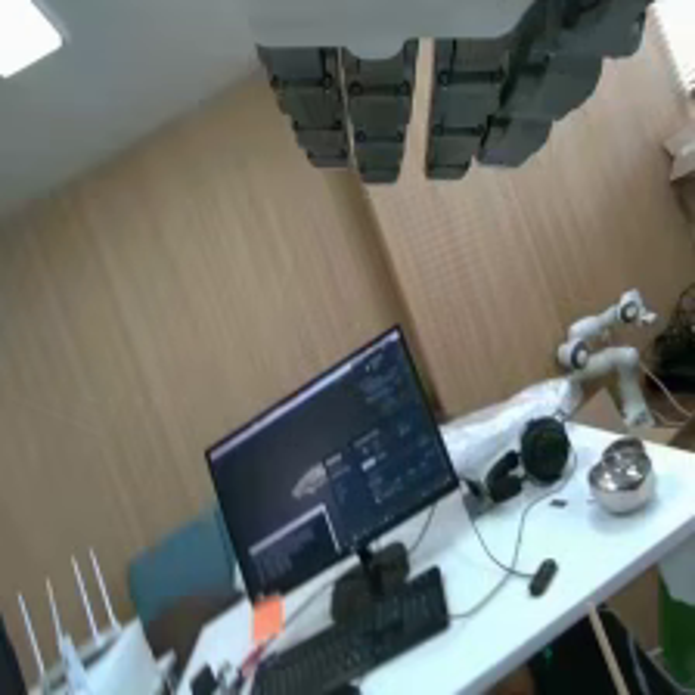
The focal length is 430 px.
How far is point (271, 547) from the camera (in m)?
1.016
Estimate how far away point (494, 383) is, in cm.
264.8
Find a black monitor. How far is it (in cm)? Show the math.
Pixel: (305, 485)
Edges: (230, 538), (427, 409)
Span in the image = √((427 - 230)² + (538 - 409)²) = 235 px
True span ≈ 53.2 cm
Depth = focal length × true span / span in the image = 430 × 53.2 / 235 = 97.3 cm
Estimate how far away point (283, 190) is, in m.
2.694
